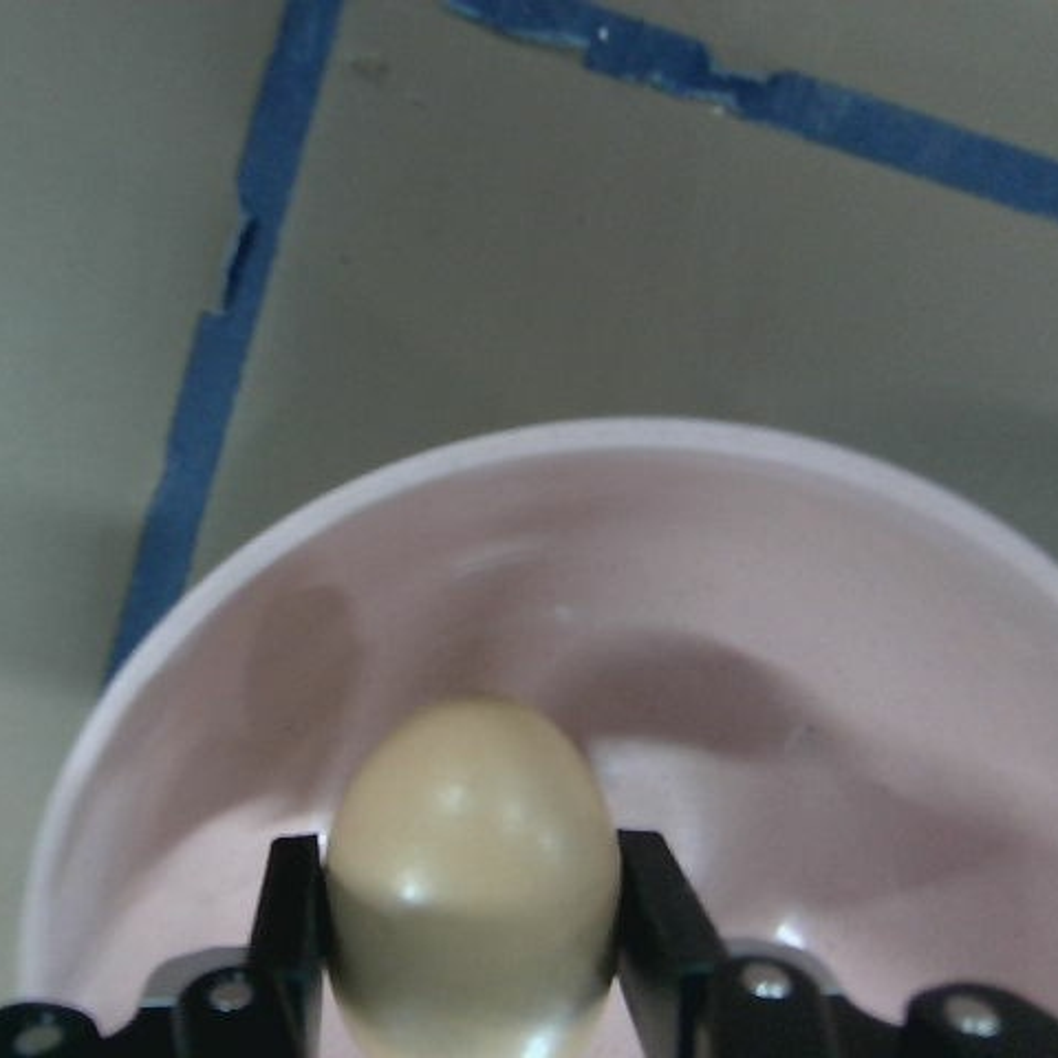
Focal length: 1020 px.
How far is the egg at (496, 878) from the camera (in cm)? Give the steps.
Physical size ≈ 4.0 cm
Edge pixels: (327, 878), (618, 878)
Size in the image = 618 - 327 = 291 px
Depth = focal length × physical size / size in the image = 1020 × 4.0 / 291 = 14.0 cm
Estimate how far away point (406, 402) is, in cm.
18.1
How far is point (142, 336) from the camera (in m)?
0.181
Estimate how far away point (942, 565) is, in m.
0.123
